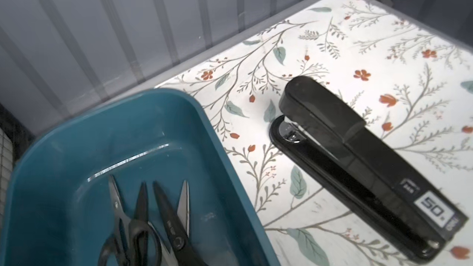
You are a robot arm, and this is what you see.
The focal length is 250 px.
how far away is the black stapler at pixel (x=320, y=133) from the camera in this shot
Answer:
About 19.5 centimetres.
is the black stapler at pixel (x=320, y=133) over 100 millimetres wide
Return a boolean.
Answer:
False
